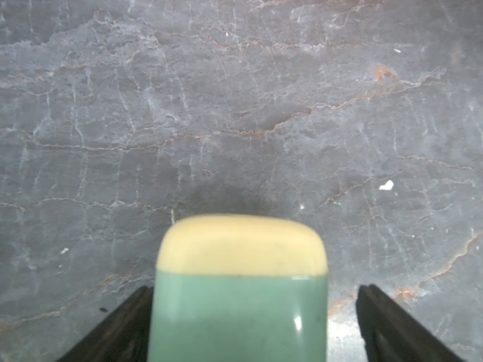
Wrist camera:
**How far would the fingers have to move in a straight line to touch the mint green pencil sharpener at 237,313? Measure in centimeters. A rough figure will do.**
The mint green pencil sharpener at 237,313 is 4 cm away.

